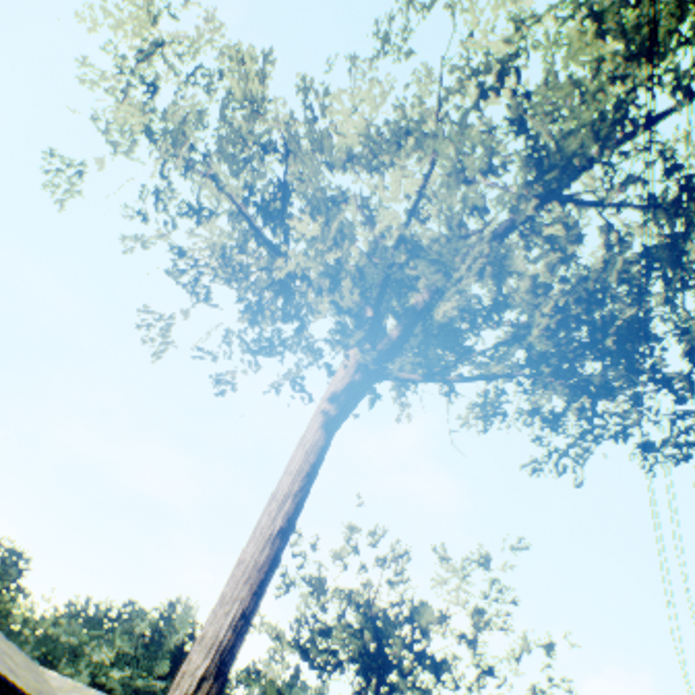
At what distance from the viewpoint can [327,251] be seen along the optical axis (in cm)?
1064

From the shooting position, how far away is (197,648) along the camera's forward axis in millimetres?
8042

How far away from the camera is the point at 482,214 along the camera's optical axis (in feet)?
42.7

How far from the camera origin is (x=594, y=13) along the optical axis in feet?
28.8

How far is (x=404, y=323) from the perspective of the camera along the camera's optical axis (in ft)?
39.0

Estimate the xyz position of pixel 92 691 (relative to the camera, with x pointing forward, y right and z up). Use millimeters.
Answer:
(29219, -12043, -16159)

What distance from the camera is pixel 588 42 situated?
944 centimetres

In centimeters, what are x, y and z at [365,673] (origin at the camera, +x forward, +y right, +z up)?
(3883, 89, -1952)

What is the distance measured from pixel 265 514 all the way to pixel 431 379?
17.2 feet

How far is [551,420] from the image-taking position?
16.6 m

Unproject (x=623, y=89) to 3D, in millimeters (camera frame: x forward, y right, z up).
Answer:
(9179, 3525, 3321)

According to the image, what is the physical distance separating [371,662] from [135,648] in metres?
44.9

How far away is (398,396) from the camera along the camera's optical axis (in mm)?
20271

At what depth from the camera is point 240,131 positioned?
14.0 m

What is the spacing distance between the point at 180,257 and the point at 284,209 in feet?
8.72

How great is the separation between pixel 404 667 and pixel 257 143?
1495 inches

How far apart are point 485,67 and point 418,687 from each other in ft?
121
